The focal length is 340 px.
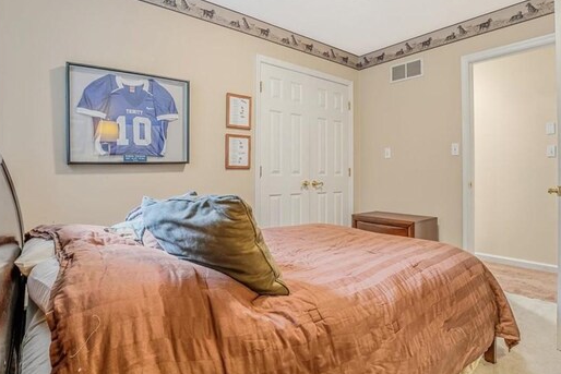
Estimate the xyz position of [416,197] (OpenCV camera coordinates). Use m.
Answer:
(1.48, 0.12, 3.58)

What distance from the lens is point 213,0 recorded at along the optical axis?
2.83 meters

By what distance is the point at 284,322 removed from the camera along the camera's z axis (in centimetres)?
100

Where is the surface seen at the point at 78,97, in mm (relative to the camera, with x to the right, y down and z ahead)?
(-1343, -600, 2313)

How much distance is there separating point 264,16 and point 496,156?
321cm

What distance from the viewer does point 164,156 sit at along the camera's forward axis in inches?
105

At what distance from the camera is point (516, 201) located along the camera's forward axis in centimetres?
386

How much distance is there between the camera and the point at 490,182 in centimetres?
409

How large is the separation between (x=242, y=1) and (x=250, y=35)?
1.18ft

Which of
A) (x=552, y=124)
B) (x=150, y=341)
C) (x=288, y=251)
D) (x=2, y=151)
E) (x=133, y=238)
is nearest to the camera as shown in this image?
(x=150, y=341)

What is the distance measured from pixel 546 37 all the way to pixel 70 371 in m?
3.57

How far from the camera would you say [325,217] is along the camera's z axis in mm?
3805

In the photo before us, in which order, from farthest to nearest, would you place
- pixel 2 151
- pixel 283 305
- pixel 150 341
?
pixel 2 151 → pixel 283 305 → pixel 150 341

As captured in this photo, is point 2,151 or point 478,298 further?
point 2,151

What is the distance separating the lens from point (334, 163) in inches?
153

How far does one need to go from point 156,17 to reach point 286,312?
2.53 meters

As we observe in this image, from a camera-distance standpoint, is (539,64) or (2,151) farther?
(539,64)

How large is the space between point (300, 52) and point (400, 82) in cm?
117

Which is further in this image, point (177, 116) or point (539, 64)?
point (539, 64)

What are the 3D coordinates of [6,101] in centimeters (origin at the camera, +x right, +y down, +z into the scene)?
(-165, -52, 212)

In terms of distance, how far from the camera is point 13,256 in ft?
3.60

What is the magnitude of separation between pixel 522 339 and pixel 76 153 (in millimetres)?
3152

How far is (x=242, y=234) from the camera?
995 mm
